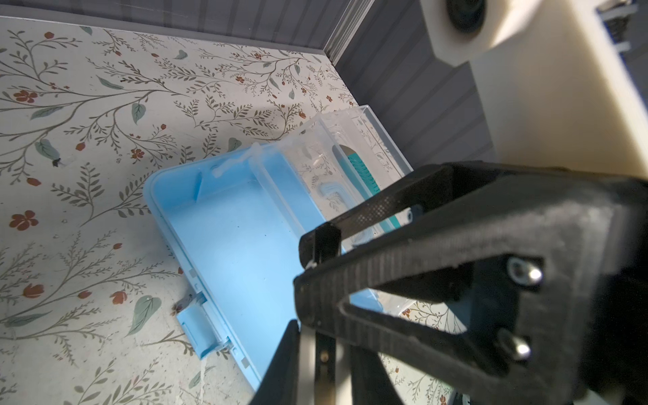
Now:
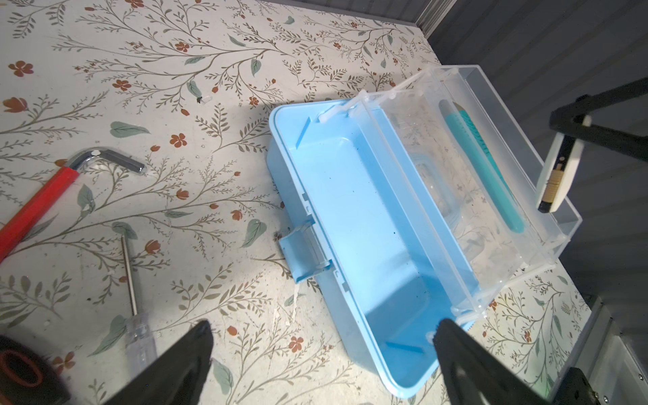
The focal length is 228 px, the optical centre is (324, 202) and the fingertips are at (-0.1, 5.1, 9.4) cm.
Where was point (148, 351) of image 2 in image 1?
out of view
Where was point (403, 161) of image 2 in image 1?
[303, 207]
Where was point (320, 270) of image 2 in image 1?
[220, 345]
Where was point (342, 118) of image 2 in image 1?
[242, 166]
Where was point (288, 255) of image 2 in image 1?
[188, 330]
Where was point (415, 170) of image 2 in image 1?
[318, 210]
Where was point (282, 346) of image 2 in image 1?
out of view
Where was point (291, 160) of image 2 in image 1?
[172, 232]
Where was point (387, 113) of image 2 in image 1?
[287, 157]
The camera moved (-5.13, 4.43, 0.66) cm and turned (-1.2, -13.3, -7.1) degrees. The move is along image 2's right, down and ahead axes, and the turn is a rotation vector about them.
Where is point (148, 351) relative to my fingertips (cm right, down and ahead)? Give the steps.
Match in image 1: out of view, so can't triangulate
Depth ≈ 18.2 cm
Right of the camera ≈ -14.1 cm
Down from the camera ≈ 11.1 cm
From the fingertips = (right, down, depth) − fingertips = (-14.1, 11.1, 18.2) − (-0.1, 5.1, 9.4) = (-14.0, 6.0, 8.8) cm
Is that point where the fingertips would close? no
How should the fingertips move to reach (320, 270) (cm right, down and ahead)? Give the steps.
Match in image 1: (220, 345)
Lens distortion: small
Without the rotation = (220, 345) rotated by (1.2, 13.3, 7.1) degrees = (265, 318)
Parallax in x = 265 − 320 = -55 px
Pixels from centre = 265 − 324 = -59 px
Depth = (focal length × move right − pixels from centre × move ahead) ÷ parallax = (228 × (-5.13) − (-59) × 0.66) ÷ (-55) = (-1169.64 − (-38.94)) ÷ (-55) = -1130.7 ÷ (-55) = 20.6 cm
Right of the camera ≈ -0.4 cm
Down from the camera ≈ 5.7 cm
From the fingertips = (right, down, depth) − fingertips = (-0.4, 5.7, 20.6) − (-0.1, 5.1, 9.4) = (-0.3, 0.6, 11.2) cm
Is that point where the fingertips would close? no
